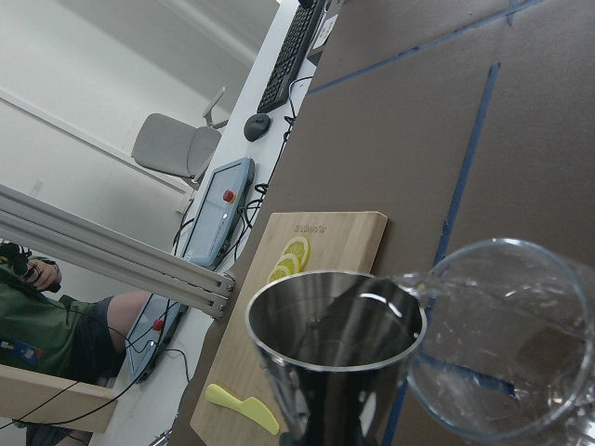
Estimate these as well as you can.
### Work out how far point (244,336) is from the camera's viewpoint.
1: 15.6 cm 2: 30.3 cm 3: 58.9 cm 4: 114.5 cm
3

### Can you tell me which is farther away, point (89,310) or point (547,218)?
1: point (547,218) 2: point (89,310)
2

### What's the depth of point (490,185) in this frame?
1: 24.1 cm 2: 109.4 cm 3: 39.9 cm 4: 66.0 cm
3

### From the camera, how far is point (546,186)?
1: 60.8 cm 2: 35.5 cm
2

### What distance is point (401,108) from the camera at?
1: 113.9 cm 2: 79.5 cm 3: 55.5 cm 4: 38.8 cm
3

